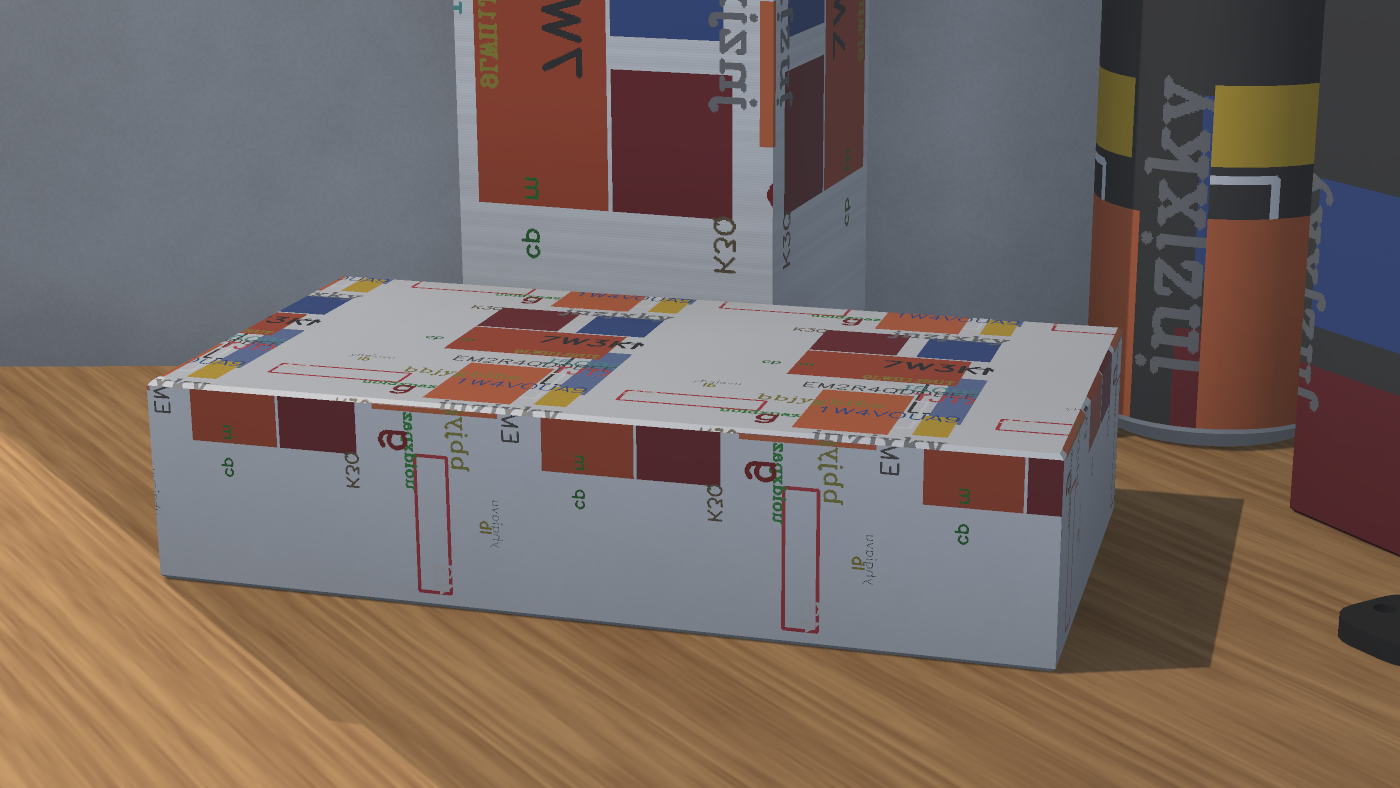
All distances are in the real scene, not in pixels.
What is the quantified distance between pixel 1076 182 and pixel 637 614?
0.197m

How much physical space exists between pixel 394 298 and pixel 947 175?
0.473 feet

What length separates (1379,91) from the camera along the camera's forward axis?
0.421m

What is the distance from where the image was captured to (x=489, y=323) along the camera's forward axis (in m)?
0.452

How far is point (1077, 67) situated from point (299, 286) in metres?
0.189

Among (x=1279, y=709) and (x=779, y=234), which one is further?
(x=779, y=234)

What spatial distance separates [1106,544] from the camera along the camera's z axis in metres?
0.440

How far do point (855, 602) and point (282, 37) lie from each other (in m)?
0.226

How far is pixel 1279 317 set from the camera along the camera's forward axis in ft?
1.598

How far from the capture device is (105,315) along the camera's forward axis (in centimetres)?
55.8

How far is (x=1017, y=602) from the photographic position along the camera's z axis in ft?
1.248

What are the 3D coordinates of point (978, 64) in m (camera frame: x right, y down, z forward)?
(0.064, -0.076, 0.539)

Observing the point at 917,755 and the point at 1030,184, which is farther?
the point at 1030,184

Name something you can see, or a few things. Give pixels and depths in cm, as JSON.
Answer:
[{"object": "box", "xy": [652, 464], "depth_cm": 39.2}]

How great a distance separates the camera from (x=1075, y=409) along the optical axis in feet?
1.298

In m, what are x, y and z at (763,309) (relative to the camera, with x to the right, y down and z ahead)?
(0.012, -0.017, 0.461)

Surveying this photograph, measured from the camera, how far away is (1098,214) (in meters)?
0.503

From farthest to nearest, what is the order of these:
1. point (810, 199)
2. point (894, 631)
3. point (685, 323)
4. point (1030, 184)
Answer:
point (1030, 184)
point (810, 199)
point (685, 323)
point (894, 631)
